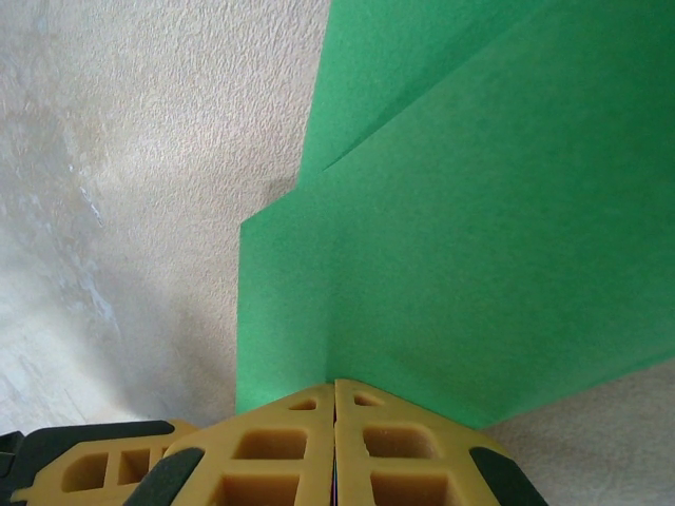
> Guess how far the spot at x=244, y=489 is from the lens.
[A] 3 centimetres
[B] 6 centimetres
B
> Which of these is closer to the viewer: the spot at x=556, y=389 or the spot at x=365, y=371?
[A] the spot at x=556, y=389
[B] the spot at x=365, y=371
A
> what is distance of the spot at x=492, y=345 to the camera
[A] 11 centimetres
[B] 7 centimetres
B
